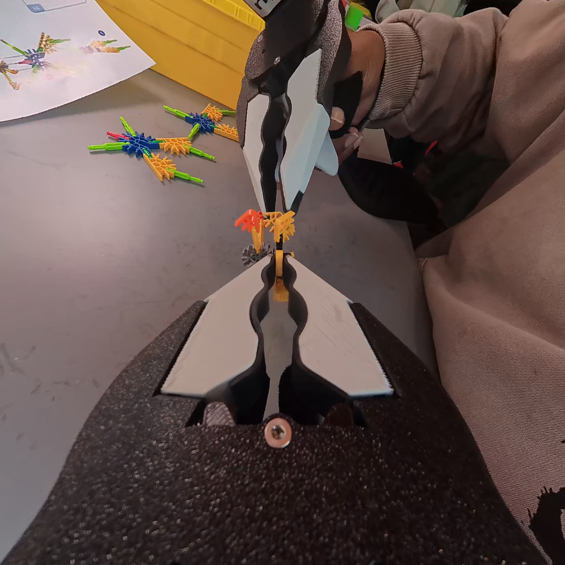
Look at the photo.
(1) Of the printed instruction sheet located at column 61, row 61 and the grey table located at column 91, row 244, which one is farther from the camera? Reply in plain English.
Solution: The printed instruction sheet is the farther one.
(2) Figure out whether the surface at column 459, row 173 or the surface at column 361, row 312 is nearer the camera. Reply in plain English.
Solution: The surface at column 361, row 312 is closest.
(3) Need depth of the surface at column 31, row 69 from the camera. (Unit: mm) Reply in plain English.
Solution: Around 241 mm.
